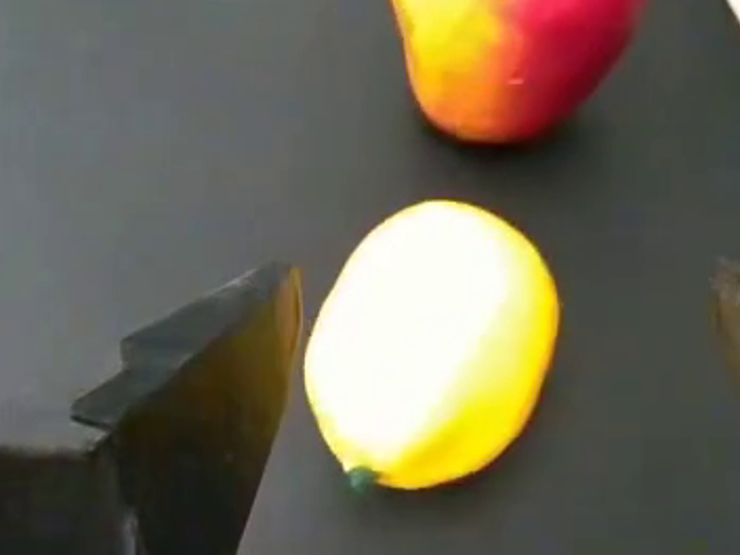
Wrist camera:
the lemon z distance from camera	14.0 cm
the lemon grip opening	5.2 cm
